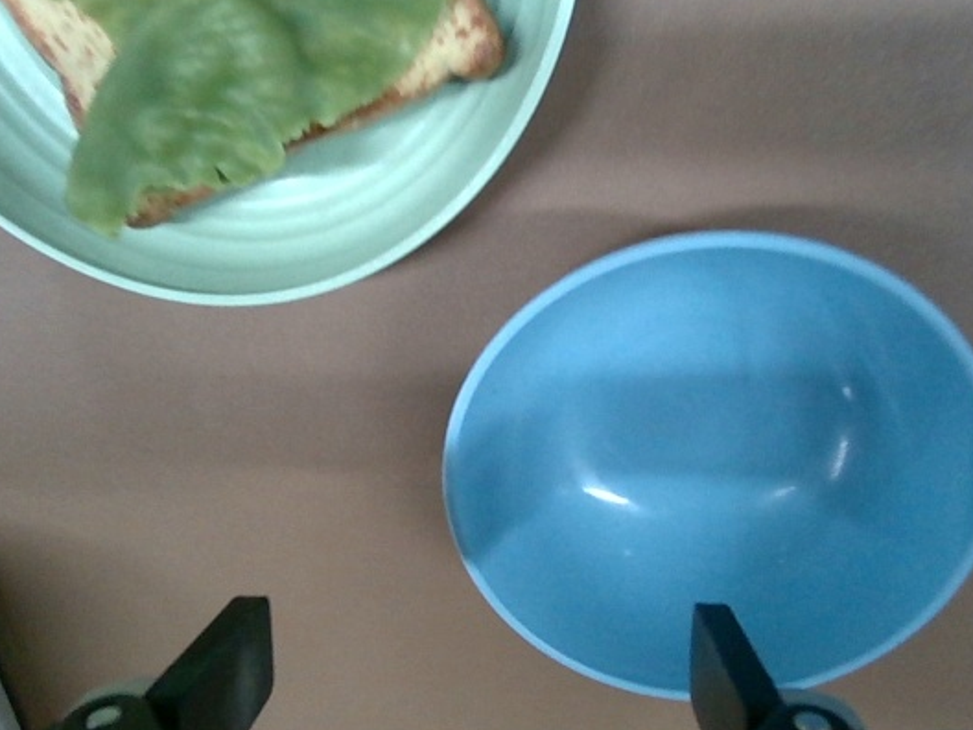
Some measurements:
- I'm aiming for the blue bowl at pixel column 739, row 419: left or right from here?
- Right
- How far away is the green plate at pixel column 363, row 196 from the hand's fingertips? Don't use digits.
- Five inches
- Would moving the gripper 1.6 inches in its pointing direction leave it still before the blue bowl at pixel column 739, row 419? Yes or no?
- Yes
